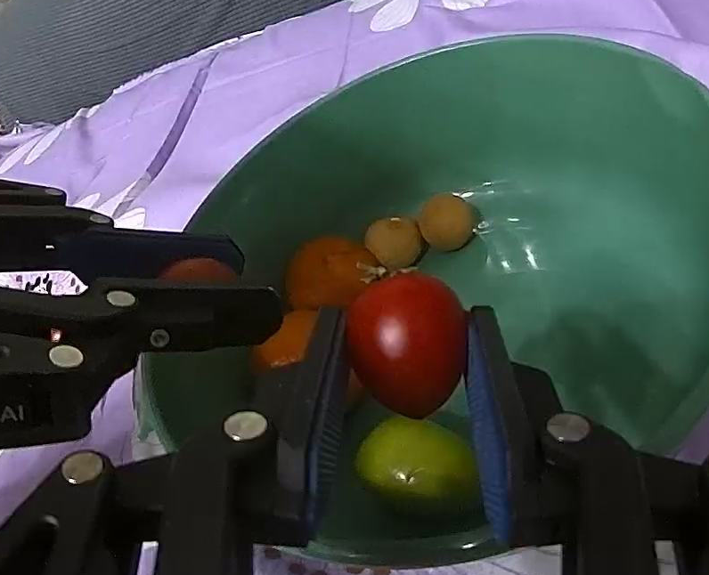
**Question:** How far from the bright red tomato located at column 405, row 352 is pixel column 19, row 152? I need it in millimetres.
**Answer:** 784 millimetres

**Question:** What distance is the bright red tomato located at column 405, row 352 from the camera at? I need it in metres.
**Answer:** 0.108 metres

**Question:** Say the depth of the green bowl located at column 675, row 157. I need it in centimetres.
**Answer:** 16.5 centimetres

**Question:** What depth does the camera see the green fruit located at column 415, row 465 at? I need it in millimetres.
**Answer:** 161 millimetres

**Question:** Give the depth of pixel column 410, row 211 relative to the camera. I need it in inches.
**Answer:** 10.3 inches

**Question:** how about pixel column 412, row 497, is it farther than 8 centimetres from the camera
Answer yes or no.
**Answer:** Yes

